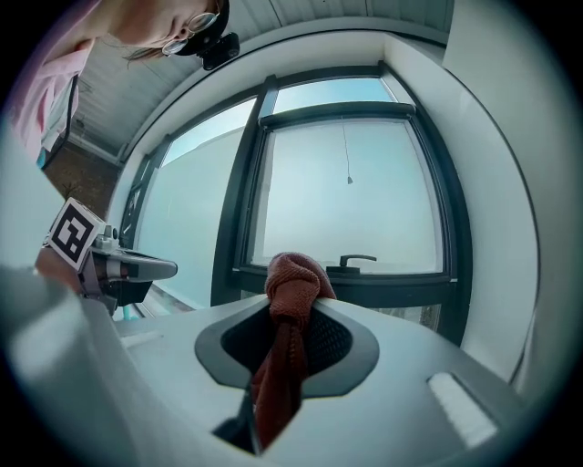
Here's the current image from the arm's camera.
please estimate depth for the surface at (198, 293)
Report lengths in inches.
Depth: 25.7 inches.
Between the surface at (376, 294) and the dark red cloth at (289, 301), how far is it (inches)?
Roughly 17.1 inches in a straight line.
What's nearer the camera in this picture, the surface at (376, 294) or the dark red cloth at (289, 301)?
The dark red cloth at (289, 301) is closest.
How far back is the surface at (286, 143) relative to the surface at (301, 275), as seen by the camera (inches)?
23.2 inches more distance.
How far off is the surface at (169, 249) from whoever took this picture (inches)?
32.1 inches from the camera.
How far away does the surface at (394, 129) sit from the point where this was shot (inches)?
20.3 inches.
